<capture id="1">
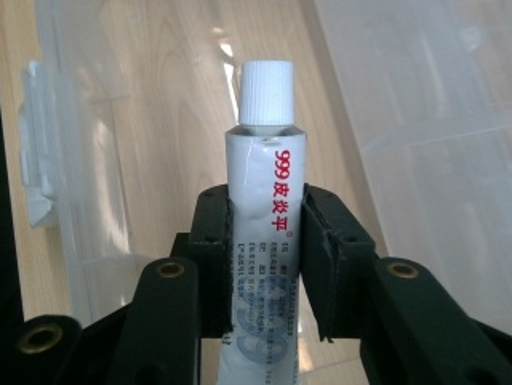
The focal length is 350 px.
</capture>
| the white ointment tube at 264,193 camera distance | 88 millimetres |
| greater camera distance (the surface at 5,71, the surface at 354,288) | the surface at 5,71 |
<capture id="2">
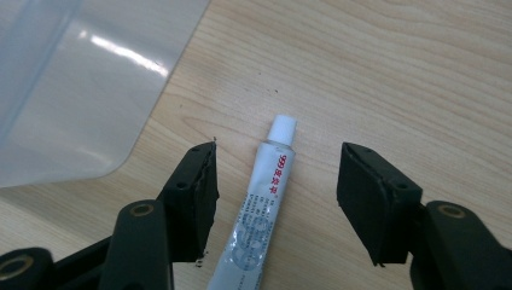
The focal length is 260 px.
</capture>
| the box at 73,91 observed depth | 170 millimetres |
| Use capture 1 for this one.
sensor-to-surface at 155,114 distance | 249 millimetres |
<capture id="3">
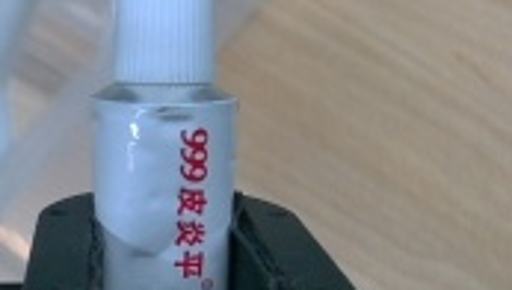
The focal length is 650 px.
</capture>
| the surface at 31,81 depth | 275 millimetres |
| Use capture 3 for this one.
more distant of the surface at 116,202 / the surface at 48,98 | the surface at 48,98 |
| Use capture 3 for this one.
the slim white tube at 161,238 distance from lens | 87 millimetres |
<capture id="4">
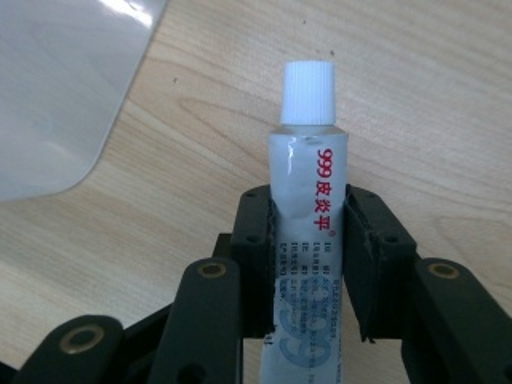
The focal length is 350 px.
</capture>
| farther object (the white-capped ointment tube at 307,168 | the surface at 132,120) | the surface at 132,120 |
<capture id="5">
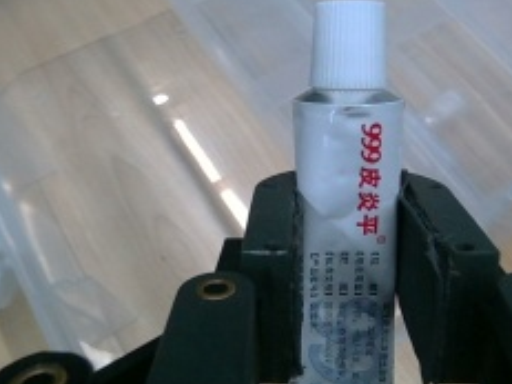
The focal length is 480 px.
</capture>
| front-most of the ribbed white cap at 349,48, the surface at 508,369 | the surface at 508,369 |
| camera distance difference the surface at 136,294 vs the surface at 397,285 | 213 millimetres |
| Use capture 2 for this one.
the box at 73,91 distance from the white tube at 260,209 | 143 millimetres |
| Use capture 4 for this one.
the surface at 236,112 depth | 138 millimetres |
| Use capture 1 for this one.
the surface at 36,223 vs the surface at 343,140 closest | the surface at 36,223 |
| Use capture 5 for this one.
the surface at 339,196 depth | 88 millimetres |
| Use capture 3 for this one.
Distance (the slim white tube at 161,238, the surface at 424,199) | 209 millimetres |
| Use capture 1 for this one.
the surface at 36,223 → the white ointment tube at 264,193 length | 142 millimetres |
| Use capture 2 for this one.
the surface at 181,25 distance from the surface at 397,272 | 209 millimetres |
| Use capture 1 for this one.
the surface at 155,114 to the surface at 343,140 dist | 140 millimetres |
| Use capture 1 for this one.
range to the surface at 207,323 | 80 millimetres |
